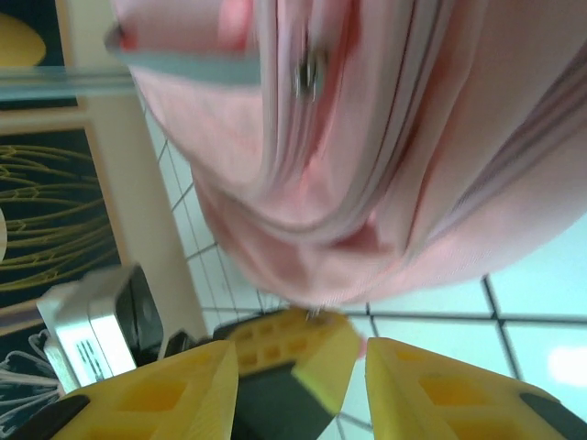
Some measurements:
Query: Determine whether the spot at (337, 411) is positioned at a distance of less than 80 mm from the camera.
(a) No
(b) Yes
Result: a
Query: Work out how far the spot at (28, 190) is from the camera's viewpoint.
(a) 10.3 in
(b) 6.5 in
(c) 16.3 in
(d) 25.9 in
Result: d
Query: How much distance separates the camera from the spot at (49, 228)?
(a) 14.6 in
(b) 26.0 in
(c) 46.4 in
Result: b
